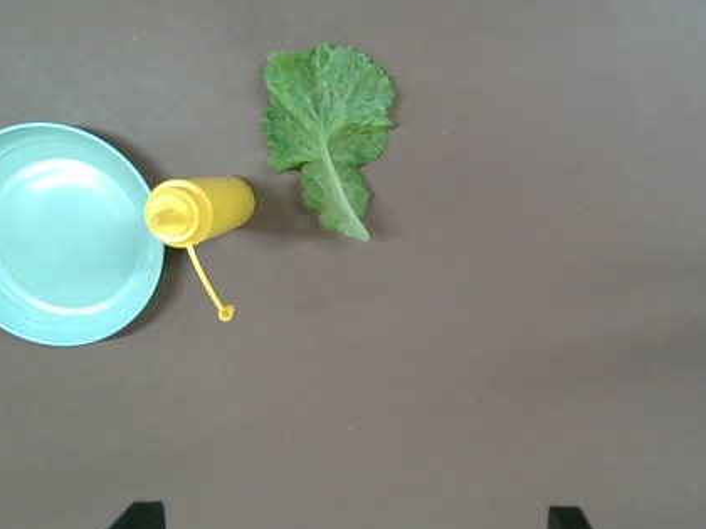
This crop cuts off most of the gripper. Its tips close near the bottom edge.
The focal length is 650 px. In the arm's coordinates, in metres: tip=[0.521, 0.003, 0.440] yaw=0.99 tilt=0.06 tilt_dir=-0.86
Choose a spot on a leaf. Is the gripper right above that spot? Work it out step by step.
Leaf: at (328, 121)
Going straight down, the gripper lands at: (397, 266)
Offset right in the picture ≈ -0.056 m
Offset up in the picture ≈ 0.129 m
Picture right, in the arm's axes = (cos(yaw), sin(yaw)) = (cos(0.99), sin(0.99)) = (0.549, 0.836)
Picture up, in the arm's axes = (-sin(yaw), cos(yaw)) = (-0.836, 0.549)
Move = offset right · picture right + offset up · picture up = -0.056 · (0.549, 0.836) + 0.129 · (-0.836, 0.549) = (-0.139, 0.024) m
New position = tip + move = (0.521, 0.003) + (-0.139, 0.024) = (0.382, 0.027) m
Distance to move = √((-0.139)² + 0.024²) = 0.141 m
Lined up (within 0.02 m)? 0.141 ≥ 0.02, so no
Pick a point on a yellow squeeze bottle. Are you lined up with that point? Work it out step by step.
Yellow squeeze bottle: at (187, 210)
Going straight down, the gripper lands at: (397, 266)
Offset right in the picture ≈ -0.137 m
Offset up in the picture ≈ 0.062 m
Picture right, in the arm's axes = (cos(yaw), sin(yaw)) = (cos(0.99), sin(0.99)) = (0.549, 0.836)
Picture up, in the arm's axes = (-sin(yaw), cos(yaw)) = (-0.836, 0.549)
Move = offset right · picture right + offset up · picture up = -0.137 · (0.549, 0.836) + 0.062 · (-0.836, 0.549) = (-0.127, -0.080) m
New position = tip + move = (0.521, 0.003) + (-0.127, -0.080) = (0.394, -0.077) m
Distance to move = √((-0.127)² + (-0.080)²) = 0.150 m
Lined up (within 0.02 m)? 0.150 ≥ 0.02, so no
